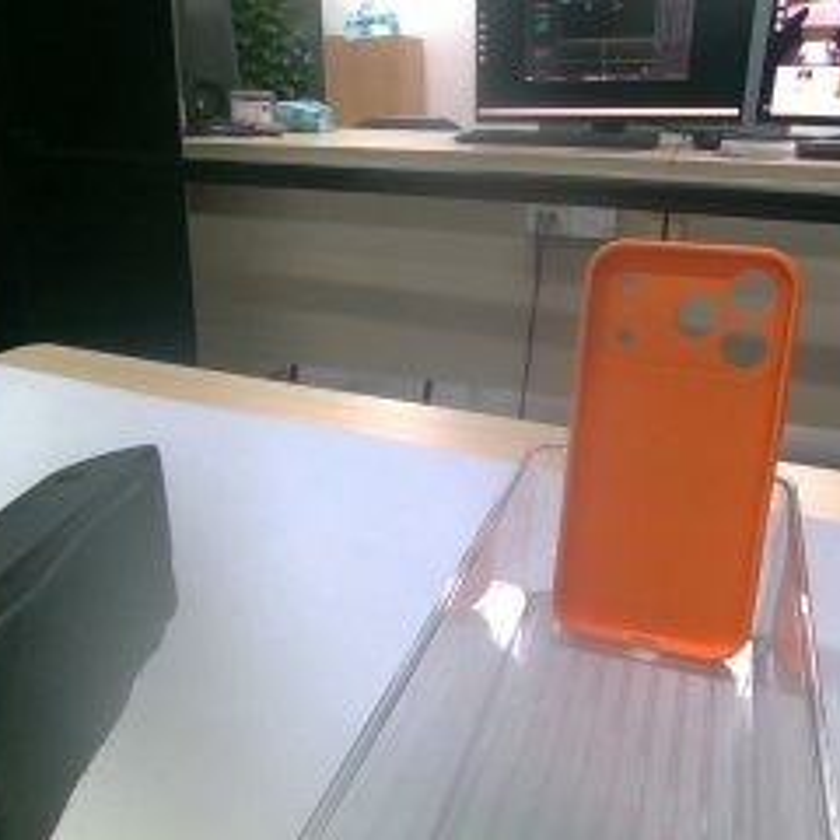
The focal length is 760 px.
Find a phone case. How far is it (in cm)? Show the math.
Location: (694, 306)
Opposite edges: (648, 647), (698, 247)
Size in pixels = sqrt((698 - 648)^2 + (647 - 247)^2) = 403 px
Physical size: about 15.3 cm
Depth = focal length * physical size / size in pixels = 760 * 15.3 / 403 = 28.9 cm
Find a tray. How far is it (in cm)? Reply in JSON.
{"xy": [544, 733], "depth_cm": 26.0}
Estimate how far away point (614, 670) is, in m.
0.287
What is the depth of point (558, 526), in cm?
31.1
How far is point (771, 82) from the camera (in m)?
1.530
